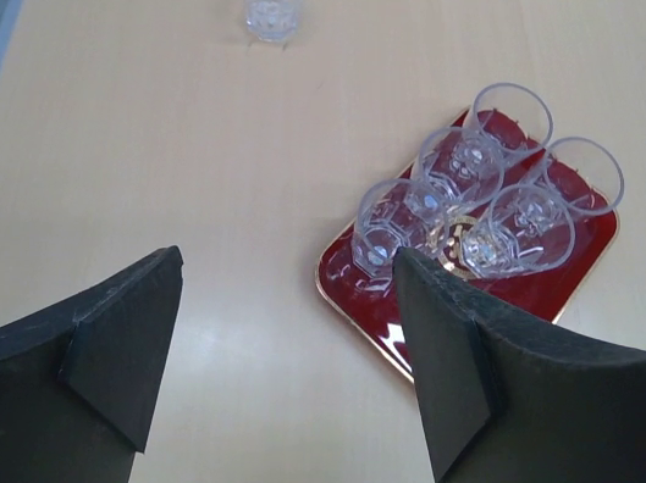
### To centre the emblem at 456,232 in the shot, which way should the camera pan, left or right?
Right.

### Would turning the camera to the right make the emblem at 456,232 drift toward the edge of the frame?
No.

